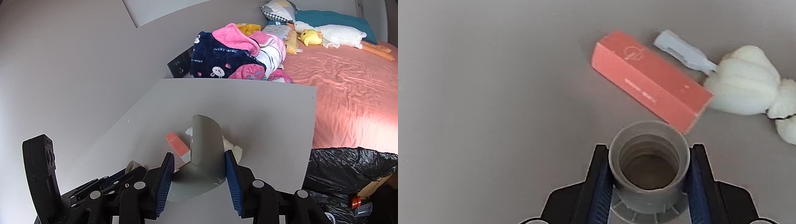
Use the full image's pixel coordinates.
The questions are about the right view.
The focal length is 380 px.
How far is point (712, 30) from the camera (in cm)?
26.3
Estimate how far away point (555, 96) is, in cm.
18.9
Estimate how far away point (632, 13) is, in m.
0.25
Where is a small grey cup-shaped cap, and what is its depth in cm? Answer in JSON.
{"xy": [647, 169], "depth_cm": 12.0}
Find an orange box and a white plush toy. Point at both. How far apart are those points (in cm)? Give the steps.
Orange box: at (646, 77), depth ~ 18.9 cm
White plush toy: at (764, 92), depth ~ 20.0 cm
Gap in the image plane ~ 6.4 cm
Depth gap = 20.0 - 18.9 = 1.1 cm
Total distance = sqrt(gap in the image plane**2 + depth gap**2) = sqrt(6.4**2 + 1.1**2) = 6.5 cm
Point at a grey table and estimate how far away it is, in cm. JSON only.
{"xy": [404, 77], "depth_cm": 16.7}
